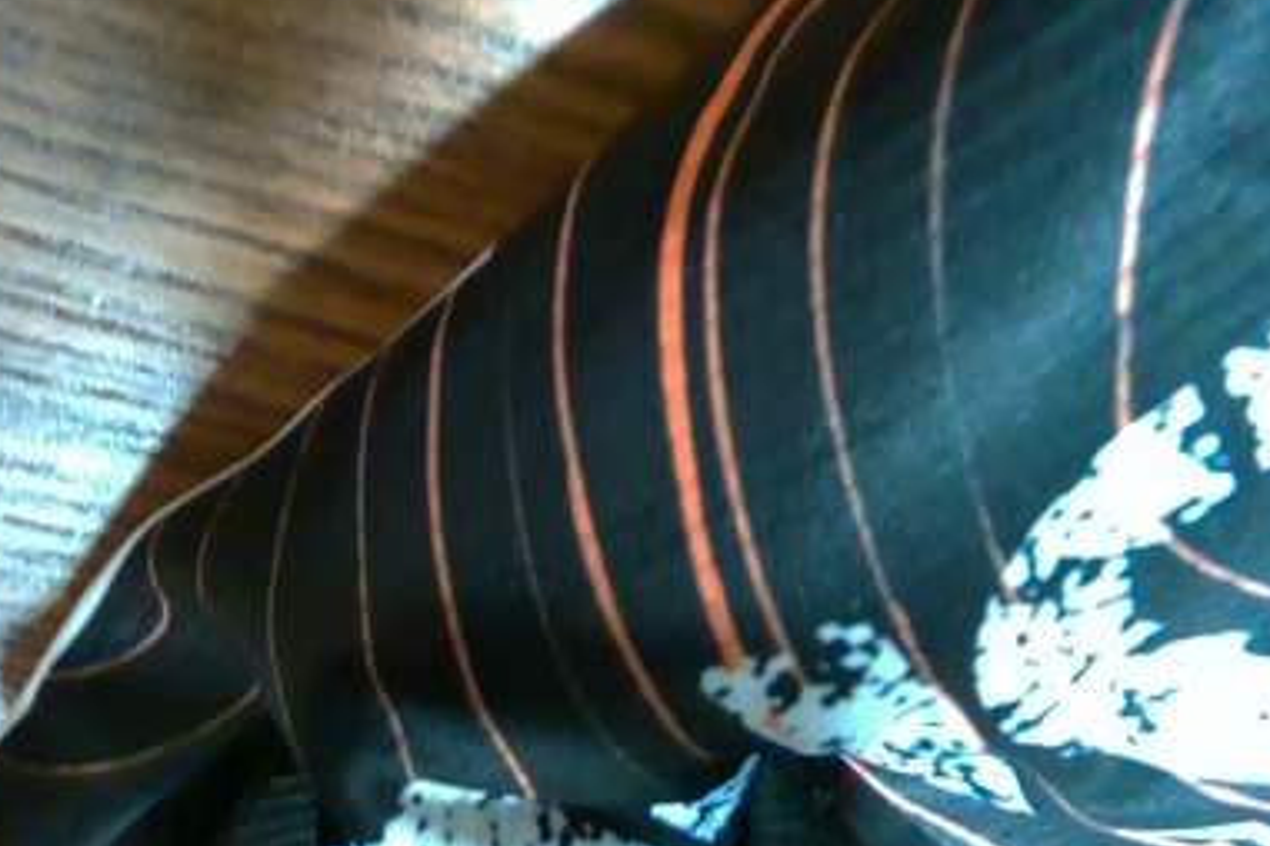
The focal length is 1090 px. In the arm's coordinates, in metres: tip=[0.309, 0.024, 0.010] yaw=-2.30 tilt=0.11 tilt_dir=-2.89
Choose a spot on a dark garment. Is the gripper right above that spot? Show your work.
Dark garment: pixel (978, 454)
Spot straight below the gripper: (529, 772)
Gap right in the picture ≈ 0.032 m
Gap up in the picture ≈ 0.034 m
Picture right, in the arm's axes = (cos(yaw), sin(yaw)) = (cos(-2.30), sin(-2.30)) = (-0.666, -0.746)
Picture up, in the arm's axes = (-sin(yaw), cos(yaw)) = (0.746, -0.666)
Move = gap right × picture right + gap up × picture up = 0.032 × (-0.666, -0.746) + 0.034 × (0.746, -0.666) = (0.004, -0.047) m
Target = tip + move = (0.309, 0.024) + (0.004, -0.047) = (0.313, -0.023) m
Distance to move = √(0.004² + (-0.047)²) = 0.047 m
Lined up (within 0.02 m)? 0.047 ≥ 0.02, so no
